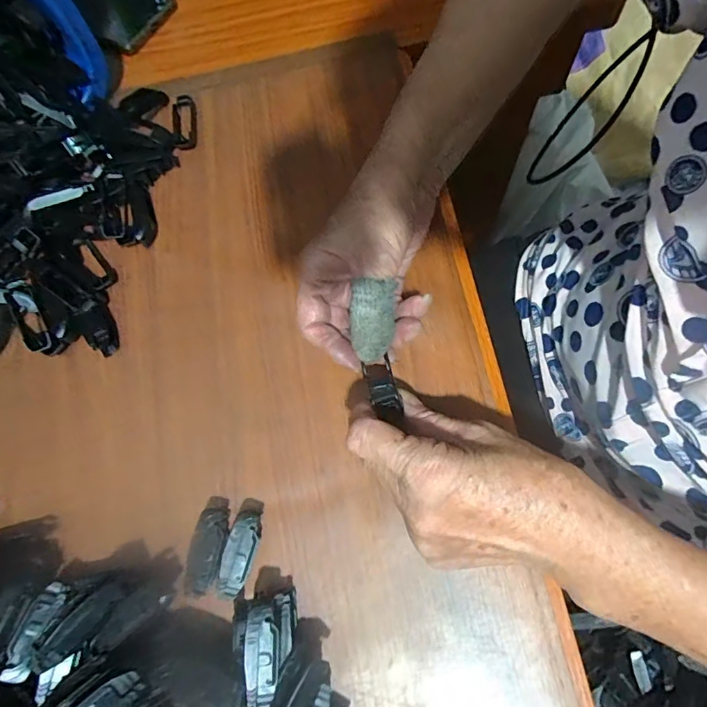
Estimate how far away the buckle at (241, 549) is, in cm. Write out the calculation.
Edges: (252, 511), (224, 596)
Real size ≈ 5.4 cm
Apparent size = √((252 − 224)² + (596 − 511)²) = 89 px
Focal length ≈ 460 px
Depth = focal length × real size ÷ apparent size = 460 × 5.4 ÷ 89 = 27.9 cm
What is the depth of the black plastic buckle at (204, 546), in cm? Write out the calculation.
Edges: (220, 496), (194, 595)
Real size ≈ 6.3 cm
Apparent size = √((220 − 194)² + (595 − 496)²) = 102 px
Depth = focal length × real size ÷ apparent size = 460 × 6.3 ÷ 102 = 28.4 cm
